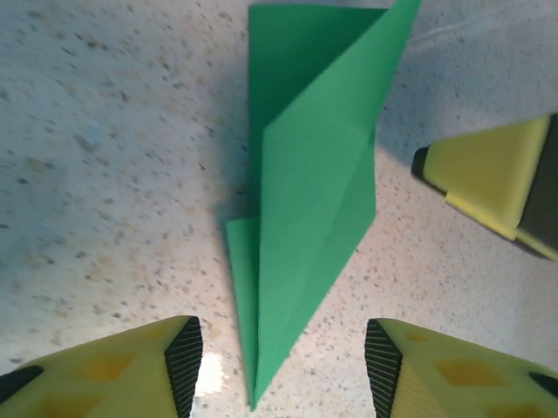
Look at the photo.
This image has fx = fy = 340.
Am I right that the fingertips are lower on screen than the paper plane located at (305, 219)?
Yes.
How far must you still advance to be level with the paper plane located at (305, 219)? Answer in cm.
6.2 cm.
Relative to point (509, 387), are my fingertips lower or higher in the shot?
Higher.
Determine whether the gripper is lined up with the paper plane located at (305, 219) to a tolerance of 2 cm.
Yes.
